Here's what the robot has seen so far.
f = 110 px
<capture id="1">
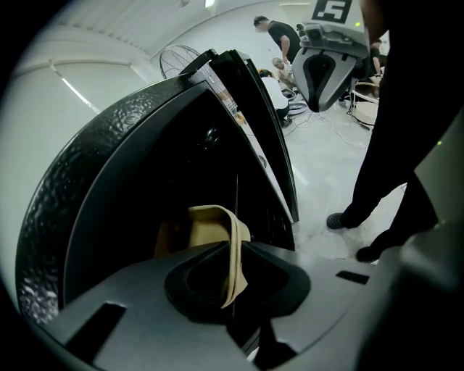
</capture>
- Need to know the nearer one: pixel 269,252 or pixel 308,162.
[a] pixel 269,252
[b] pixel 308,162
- a
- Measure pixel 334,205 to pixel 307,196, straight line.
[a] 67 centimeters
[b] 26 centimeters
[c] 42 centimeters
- b
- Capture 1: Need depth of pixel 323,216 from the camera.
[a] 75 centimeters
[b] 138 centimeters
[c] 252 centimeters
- a
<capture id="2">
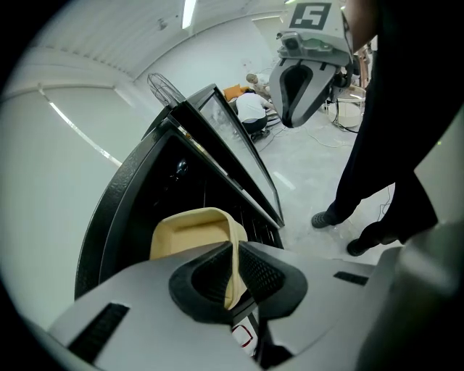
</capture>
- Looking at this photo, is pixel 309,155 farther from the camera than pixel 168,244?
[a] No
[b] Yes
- b
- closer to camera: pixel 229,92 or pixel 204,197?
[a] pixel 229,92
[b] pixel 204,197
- b
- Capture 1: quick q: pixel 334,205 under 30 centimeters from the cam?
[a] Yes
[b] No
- b
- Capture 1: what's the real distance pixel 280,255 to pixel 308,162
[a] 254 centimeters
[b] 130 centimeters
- b
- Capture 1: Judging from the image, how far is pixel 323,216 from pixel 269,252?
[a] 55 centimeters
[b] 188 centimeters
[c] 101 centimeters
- c
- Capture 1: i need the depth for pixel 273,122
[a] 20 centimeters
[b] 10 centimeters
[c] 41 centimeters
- a
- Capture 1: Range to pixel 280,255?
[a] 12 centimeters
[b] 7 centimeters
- b
